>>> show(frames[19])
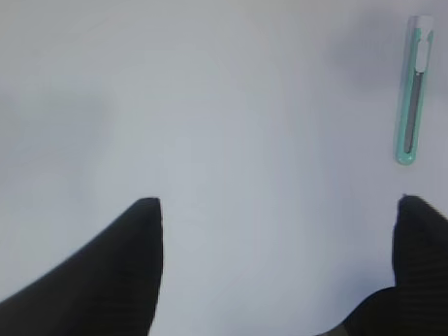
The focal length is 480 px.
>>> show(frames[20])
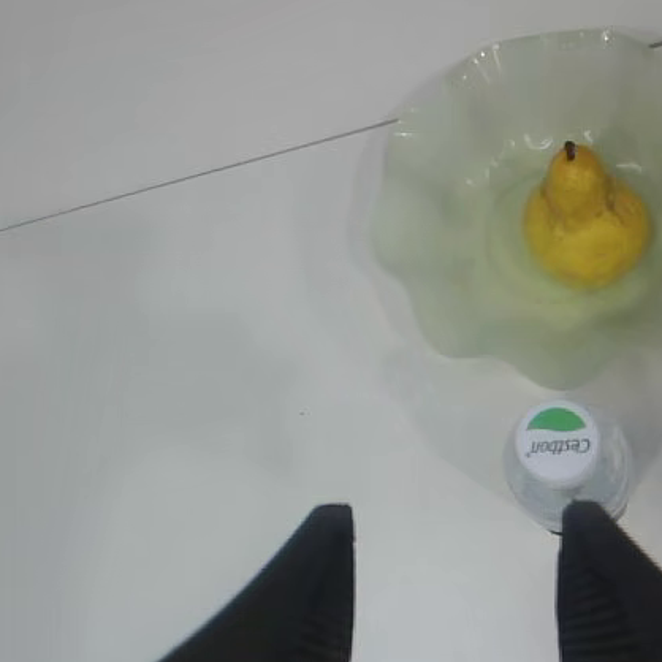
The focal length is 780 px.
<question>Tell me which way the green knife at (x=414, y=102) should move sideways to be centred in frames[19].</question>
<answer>left</answer>
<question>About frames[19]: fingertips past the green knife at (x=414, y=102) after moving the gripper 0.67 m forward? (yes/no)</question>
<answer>yes</answer>
